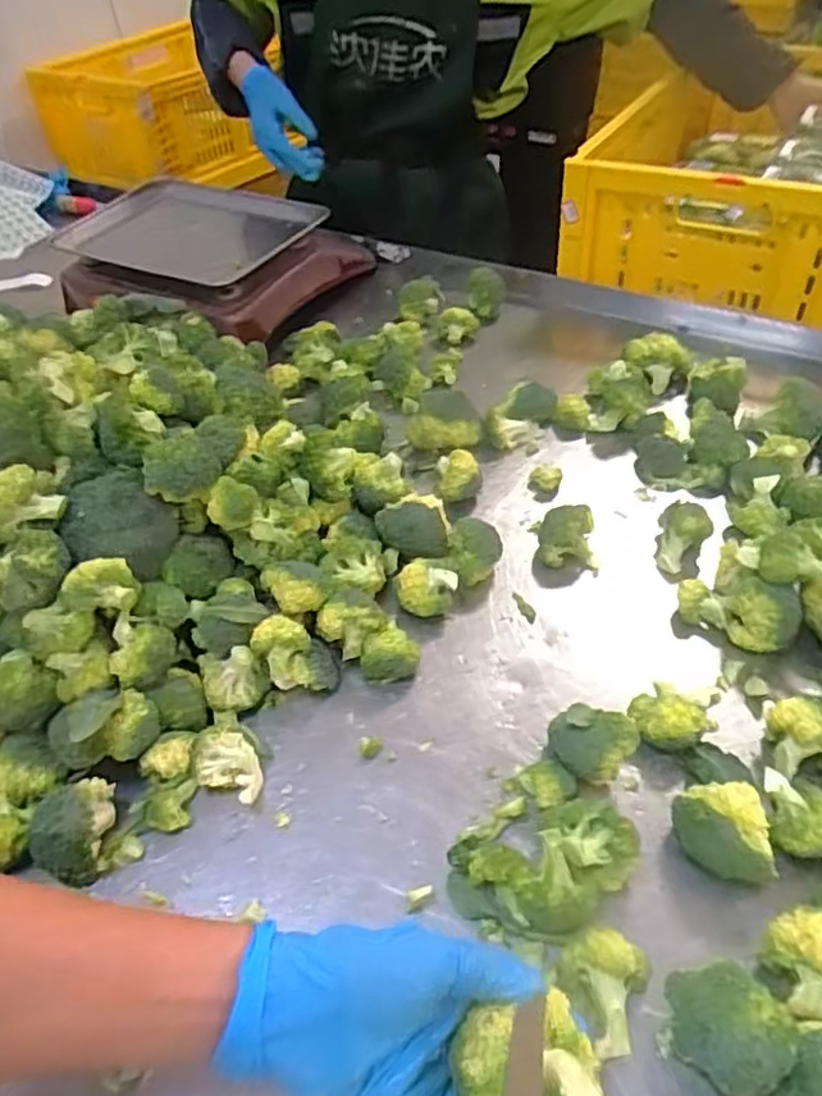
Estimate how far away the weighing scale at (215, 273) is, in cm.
106.8
